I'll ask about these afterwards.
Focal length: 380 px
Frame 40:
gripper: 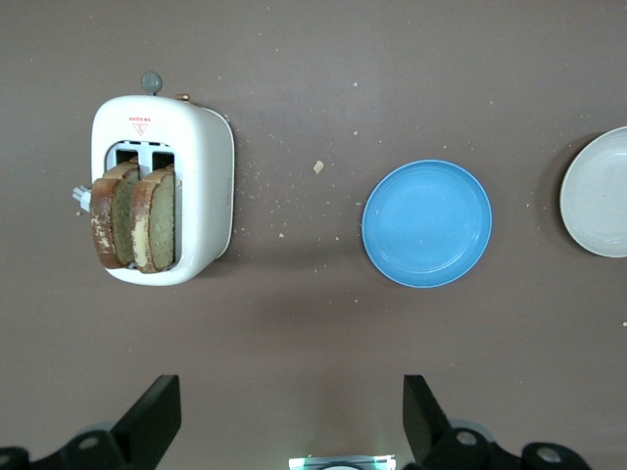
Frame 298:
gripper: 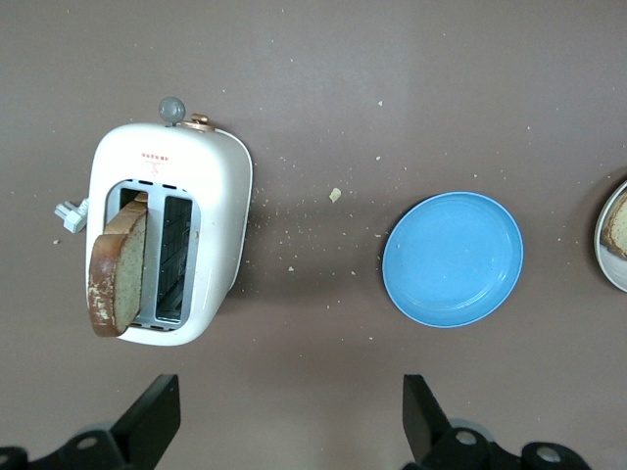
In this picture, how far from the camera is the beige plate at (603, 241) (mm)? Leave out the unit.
536
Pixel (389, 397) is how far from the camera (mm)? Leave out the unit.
605
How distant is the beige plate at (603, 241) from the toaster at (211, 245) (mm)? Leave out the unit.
538
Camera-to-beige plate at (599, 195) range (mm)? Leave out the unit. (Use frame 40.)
586
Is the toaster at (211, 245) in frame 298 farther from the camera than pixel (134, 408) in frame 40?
Yes.
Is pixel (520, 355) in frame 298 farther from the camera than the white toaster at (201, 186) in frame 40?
Yes.
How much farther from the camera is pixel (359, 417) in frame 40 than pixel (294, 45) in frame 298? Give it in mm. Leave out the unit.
208
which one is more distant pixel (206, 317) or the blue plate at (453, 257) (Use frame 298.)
blue plate at (453, 257)
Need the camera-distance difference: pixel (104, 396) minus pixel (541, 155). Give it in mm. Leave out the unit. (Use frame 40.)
99
